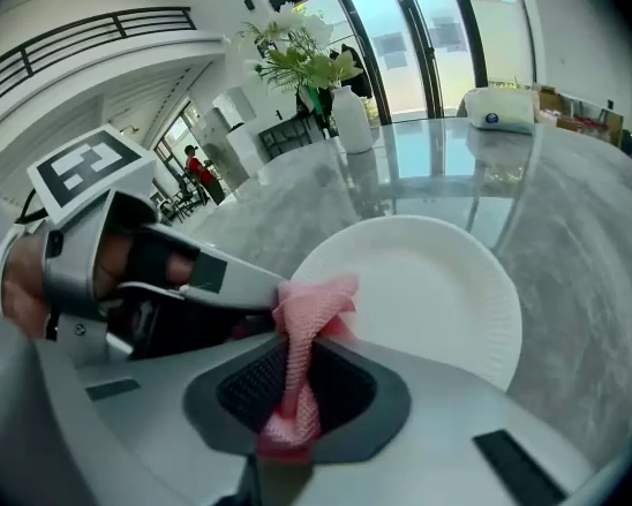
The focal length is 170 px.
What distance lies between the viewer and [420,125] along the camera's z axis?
33.0 centimetres

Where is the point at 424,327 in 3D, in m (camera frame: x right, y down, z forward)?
(0.071, 0.048, 0.099)

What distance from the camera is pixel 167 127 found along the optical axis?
2.763m

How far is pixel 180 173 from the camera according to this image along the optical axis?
3.663 meters

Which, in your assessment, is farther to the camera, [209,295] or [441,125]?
[441,125]

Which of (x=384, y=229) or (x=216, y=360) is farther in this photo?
(x=384, y=229)

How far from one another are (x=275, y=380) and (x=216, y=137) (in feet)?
12.062

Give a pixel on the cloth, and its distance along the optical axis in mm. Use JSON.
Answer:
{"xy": [302, 339], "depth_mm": 97}

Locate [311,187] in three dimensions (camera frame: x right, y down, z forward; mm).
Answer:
(-6, -110, 278)

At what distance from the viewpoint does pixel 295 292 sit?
0.384 feet

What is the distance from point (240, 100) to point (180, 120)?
194.6 centimetres

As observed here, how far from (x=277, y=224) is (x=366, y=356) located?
0.204 m

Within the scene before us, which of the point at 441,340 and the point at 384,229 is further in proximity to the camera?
the point at 384,229

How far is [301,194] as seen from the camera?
27.5 centimetres

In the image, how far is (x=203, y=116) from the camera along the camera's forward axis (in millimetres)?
2186

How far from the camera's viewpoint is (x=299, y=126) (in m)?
2.321

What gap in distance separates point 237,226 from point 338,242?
20.8cm

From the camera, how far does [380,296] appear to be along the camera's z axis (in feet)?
0.403
